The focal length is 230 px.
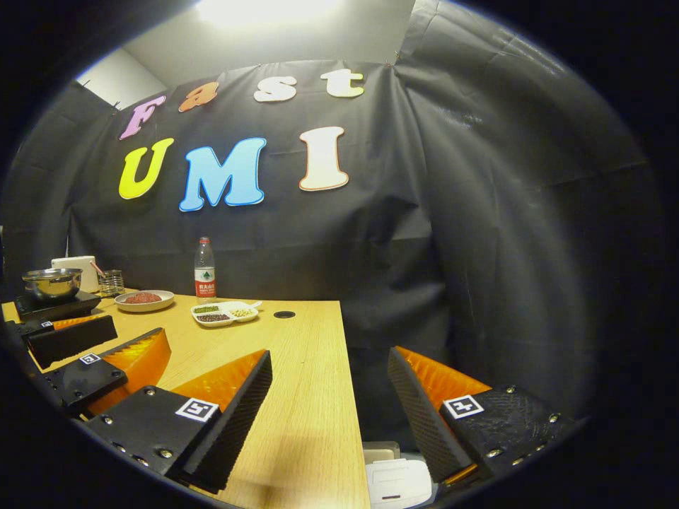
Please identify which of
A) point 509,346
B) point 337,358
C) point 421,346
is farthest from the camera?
point 421,346

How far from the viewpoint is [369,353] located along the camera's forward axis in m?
0.653

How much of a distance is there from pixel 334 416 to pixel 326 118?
3.103 ft

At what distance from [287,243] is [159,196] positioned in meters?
0.598

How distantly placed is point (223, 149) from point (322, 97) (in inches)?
18.66

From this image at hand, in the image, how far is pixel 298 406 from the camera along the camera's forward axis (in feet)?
0.606

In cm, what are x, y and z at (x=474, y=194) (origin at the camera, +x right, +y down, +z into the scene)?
(33.4, -16.7, 47.1)

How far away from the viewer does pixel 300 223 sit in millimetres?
694

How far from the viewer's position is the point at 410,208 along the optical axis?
0.639 metres

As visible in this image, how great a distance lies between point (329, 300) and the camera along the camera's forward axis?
69.7 cm

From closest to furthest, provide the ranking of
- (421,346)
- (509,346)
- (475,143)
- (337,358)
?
(337,358), (509,346), (475,143), (421,346)

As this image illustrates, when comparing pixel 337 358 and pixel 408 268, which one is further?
pixel 408 268

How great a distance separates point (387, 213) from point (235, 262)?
513 millimetres

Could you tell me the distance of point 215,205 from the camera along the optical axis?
0.697m

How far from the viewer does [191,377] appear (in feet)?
0.669

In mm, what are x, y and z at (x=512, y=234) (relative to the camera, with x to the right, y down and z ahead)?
(389, -54, 401)

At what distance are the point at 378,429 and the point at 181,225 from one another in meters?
1.130

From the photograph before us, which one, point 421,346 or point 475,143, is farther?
point 421,346

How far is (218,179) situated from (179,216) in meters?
0.218

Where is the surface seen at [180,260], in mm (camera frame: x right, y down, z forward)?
(-580, 22, 687)

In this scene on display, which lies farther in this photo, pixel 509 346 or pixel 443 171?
pixel 443 171

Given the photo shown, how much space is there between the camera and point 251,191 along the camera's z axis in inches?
27.71

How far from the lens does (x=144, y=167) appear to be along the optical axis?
0.646 meters
